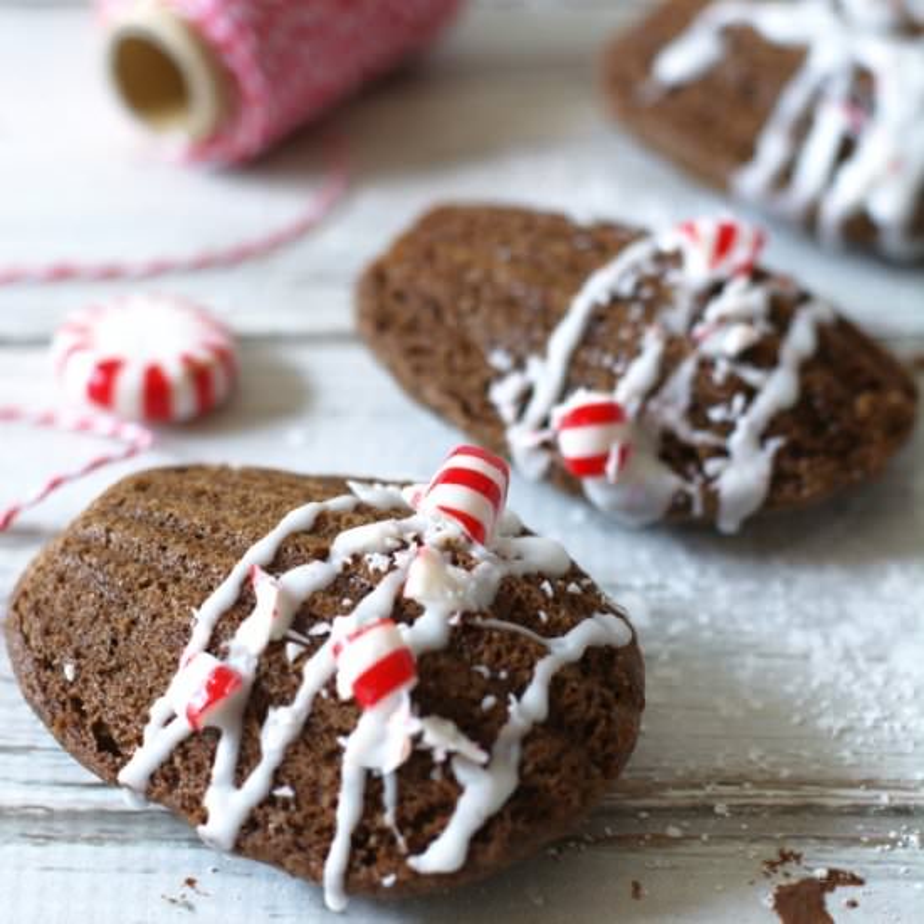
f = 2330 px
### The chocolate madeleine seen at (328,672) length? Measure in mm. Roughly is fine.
68

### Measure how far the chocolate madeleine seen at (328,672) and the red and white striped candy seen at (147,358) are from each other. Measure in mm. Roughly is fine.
83

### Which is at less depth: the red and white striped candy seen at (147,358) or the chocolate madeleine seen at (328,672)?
chocolate madeleine

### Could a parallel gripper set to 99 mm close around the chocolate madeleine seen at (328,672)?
Yes

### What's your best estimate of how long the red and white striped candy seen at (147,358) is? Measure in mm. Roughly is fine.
25

